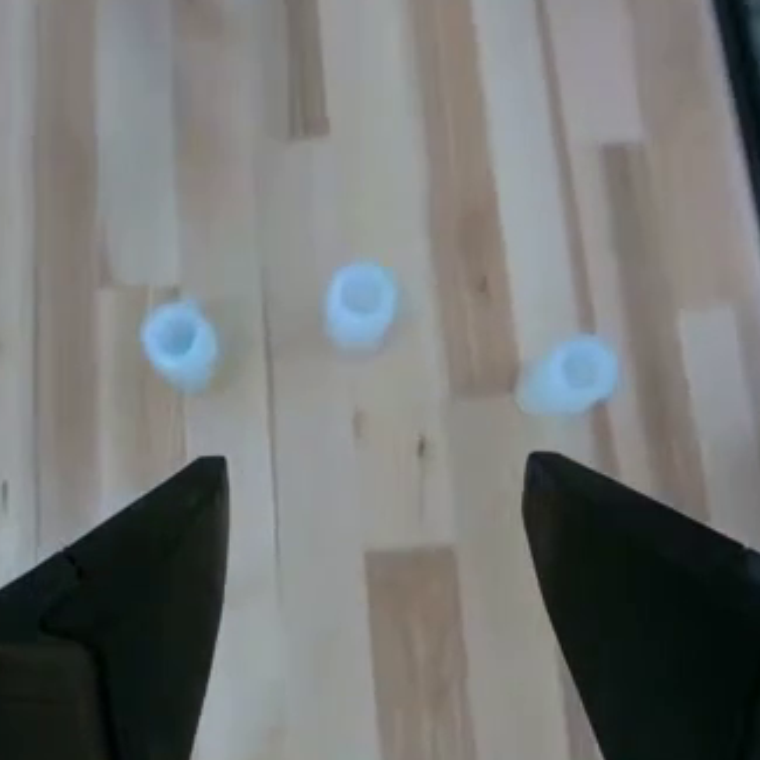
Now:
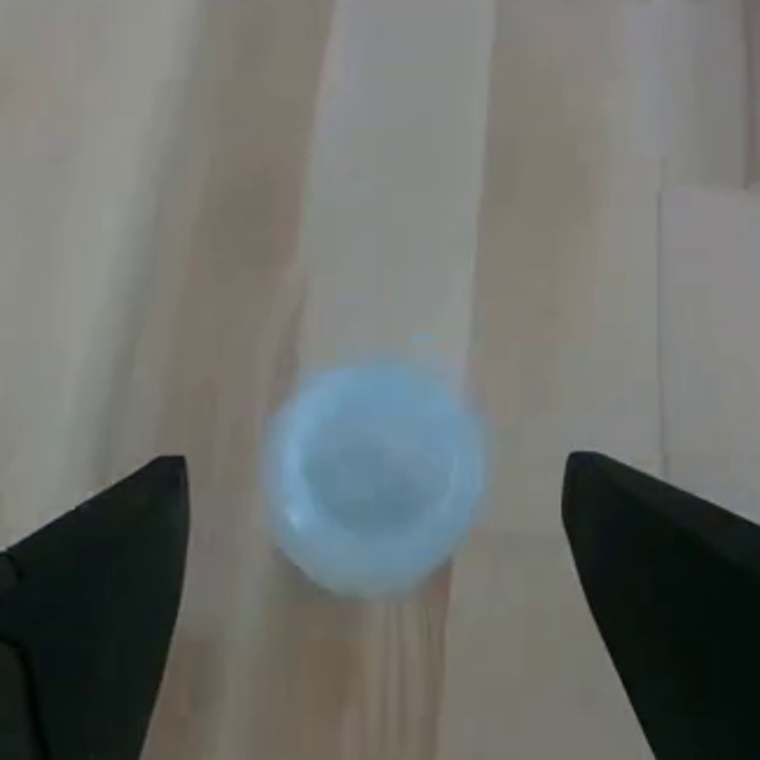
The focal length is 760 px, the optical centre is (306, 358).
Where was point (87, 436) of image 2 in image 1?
[26, 310]
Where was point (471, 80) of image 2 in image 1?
[165, 121]
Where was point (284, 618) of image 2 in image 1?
[118, 362]
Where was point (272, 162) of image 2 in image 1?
[81, 177]
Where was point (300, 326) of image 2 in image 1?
[106, 248]
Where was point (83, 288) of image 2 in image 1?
[10, 250]
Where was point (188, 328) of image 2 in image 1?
[59, 258]
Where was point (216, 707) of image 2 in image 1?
[98, 398]
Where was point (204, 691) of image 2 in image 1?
[92, 393]
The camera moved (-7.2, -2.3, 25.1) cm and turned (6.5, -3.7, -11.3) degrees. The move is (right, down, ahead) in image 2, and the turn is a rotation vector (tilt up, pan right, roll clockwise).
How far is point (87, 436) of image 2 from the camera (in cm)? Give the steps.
In image 1: (26, 310)
Lens distortion: small
Corrected for the turn = (26, 310) rotated by (-6.5, 3.7, 11.3) degrees = (87, 348)
Shift in y = 348 - 436 = -88 px
Pixels from centre = 348 - 358 = -10 px
Depth = (focal length * move down - pixels from centre * move ahead) / shift = (760 * (-2.3) - (-10) * 25.1) / (-88) = (-1748 - (-251)) / (-88) = -1497 / (-88) = 17.0 cm
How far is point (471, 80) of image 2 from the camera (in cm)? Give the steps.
In image 1: (165, 121)
Lens distortion: small
Corrected for the turn = (165, 121) rotated by (-6.5, 3.7, 11.3) degrees = (257, 197)
Shift in x = 257 - 471 = -214 px
Pixels from centre = 257 - 306 = -49 px
Depth = (focal length * move right - pixels from centre * move ahead) / shift = (760 * (-7.2) - (-49) * 25.1) / (-214) = (-5472 - (-1229.9)) / (-214) = -4242.1 / (-214) = 19.8 cm
